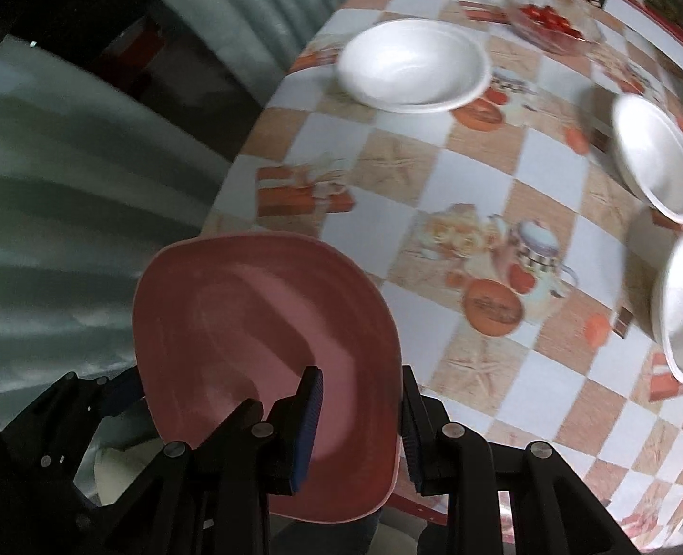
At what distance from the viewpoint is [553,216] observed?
20.1cm

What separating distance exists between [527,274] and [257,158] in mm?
269

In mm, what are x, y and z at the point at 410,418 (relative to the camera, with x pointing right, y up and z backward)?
(21, -44, -83)

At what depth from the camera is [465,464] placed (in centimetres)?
5.5

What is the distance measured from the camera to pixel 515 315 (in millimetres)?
207

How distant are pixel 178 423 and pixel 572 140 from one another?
39.2 centimetres

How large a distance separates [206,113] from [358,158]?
26.05 inches

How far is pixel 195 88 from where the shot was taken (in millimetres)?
571

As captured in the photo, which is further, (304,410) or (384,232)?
(384,232)

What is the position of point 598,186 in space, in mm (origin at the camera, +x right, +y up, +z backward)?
(240, 92, -188)

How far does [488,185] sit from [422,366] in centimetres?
16.2

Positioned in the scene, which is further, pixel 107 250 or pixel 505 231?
pixel 107 250

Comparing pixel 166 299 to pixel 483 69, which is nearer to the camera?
pixel 166 299

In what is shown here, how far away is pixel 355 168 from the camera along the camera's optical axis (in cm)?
24.4

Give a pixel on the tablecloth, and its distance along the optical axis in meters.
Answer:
[473, 173], 0.220 meters

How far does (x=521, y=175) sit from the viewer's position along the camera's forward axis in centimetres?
21.0

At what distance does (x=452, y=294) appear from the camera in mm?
221

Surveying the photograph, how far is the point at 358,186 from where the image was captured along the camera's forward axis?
243 millimetres
